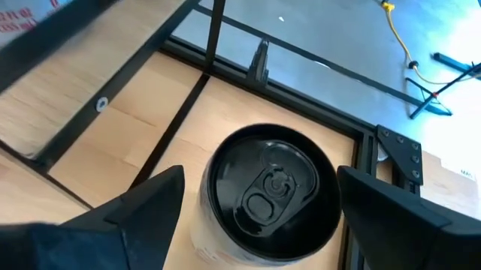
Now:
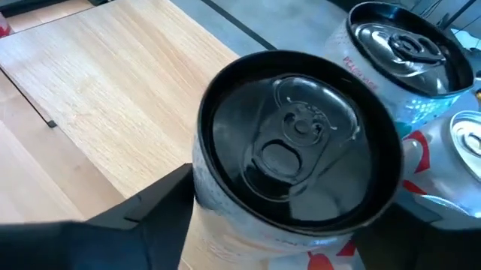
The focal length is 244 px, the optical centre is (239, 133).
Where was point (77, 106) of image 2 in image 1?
out of view
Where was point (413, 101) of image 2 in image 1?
out of view
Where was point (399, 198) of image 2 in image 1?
on the gripper
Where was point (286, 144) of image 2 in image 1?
moved
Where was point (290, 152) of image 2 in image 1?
moved
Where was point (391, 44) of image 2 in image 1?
out of view
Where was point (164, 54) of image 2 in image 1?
out of view
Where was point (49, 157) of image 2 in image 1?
out of view
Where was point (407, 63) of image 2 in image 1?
out of view
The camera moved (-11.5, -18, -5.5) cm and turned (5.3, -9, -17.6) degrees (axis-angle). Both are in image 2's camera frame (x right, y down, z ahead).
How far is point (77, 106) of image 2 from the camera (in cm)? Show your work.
Match in image 1: out of view, so can't triangulate
Depth ≈ 21.9 cm
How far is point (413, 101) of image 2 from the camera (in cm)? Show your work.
Match in image 1: out of view, so can't triangulate
Depth ≈ 16.2 cm
